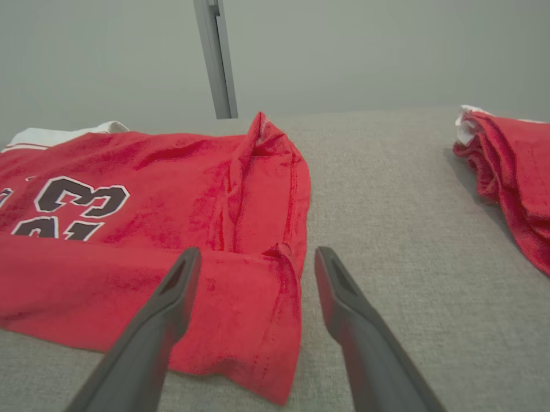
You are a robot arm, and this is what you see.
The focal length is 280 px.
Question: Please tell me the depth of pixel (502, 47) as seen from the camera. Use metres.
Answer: Approx. 0.604 metres

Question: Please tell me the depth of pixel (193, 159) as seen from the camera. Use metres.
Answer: Approx. 0.280 metres

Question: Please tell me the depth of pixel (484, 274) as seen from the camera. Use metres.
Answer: Approx. 0.175 metres

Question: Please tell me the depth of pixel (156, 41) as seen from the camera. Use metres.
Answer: Approx. 0.650 metres

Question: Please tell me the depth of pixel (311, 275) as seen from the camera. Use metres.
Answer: Approx. 0.175 metres

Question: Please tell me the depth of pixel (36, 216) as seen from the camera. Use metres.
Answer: Approx. 0.218 metres

